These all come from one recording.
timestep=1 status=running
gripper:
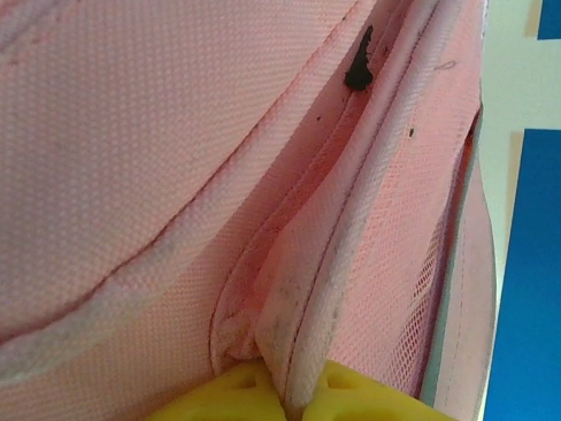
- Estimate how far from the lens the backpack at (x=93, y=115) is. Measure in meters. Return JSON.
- {"value_m": 0.057}
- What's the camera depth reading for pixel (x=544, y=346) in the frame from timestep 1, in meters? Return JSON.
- {"value_m": 0.569}
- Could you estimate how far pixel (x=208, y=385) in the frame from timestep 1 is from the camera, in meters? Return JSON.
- {"value_m": 0.079}
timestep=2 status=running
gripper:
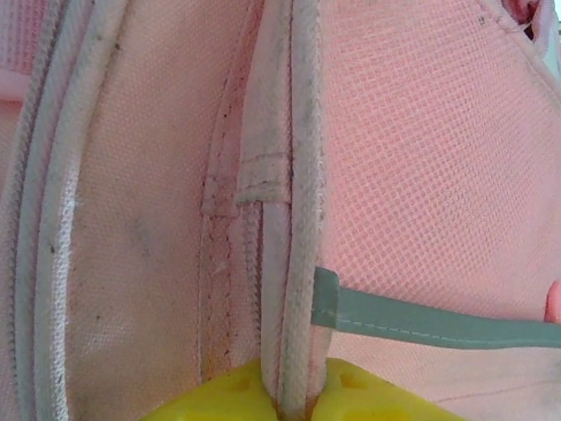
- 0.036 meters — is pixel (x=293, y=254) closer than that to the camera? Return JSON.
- {"value": false}
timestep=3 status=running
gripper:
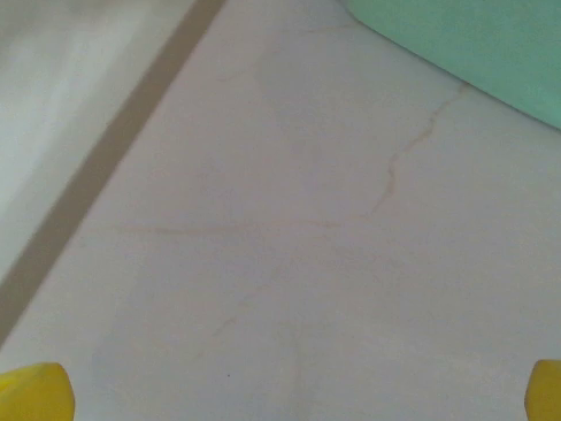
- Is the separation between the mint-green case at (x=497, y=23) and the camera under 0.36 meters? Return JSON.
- {"value": true}
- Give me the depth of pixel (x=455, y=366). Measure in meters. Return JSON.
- {"value_m": 0.174}
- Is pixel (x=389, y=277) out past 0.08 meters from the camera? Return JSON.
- {"value": true}
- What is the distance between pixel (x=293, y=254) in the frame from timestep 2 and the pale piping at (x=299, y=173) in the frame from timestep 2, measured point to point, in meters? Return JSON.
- {"value_m": 0.015}
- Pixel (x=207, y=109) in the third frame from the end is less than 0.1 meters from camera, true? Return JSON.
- {"value": true}
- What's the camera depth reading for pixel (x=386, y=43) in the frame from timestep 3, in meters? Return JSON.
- {"value_m": 0.283}
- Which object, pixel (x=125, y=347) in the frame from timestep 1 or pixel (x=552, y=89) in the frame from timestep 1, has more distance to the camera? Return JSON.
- {"value": "pixel (x=552, y=89) in the frame from timestep 1"}
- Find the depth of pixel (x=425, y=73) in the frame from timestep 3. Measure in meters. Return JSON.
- {"value_m": 0.257}
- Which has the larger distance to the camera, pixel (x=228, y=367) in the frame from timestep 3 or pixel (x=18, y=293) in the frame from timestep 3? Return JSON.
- {"value": "pixel (x=18, y=293) in the frame from timestep 3"}
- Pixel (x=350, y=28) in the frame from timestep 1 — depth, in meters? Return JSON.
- {"value_m": 0.084}
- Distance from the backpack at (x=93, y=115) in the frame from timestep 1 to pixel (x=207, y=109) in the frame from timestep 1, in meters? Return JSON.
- {"value_m": 0.016}
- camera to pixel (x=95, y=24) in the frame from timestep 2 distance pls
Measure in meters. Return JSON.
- {"value_m": 0.087}
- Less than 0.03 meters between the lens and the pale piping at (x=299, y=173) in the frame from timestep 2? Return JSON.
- {"value": false}
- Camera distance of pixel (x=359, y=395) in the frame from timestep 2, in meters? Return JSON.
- {"value_m": 0.074}
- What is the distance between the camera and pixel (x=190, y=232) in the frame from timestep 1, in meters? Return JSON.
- {"value_m": 0.067}
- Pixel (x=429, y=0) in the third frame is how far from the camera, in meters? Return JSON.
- {"value_m": 0.222}
